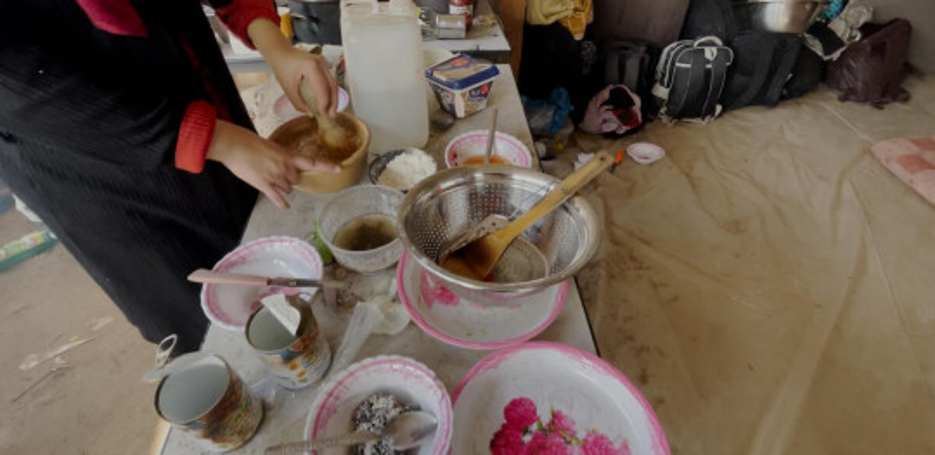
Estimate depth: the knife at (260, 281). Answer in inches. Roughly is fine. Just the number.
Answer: 26
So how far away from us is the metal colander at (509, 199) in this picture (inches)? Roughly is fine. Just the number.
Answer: 29
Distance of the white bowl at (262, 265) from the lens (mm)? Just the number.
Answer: 758
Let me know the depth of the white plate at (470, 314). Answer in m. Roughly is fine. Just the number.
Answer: 0.71
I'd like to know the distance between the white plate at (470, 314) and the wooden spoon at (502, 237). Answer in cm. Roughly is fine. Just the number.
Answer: 11
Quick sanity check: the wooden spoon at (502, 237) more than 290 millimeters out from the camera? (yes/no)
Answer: yes
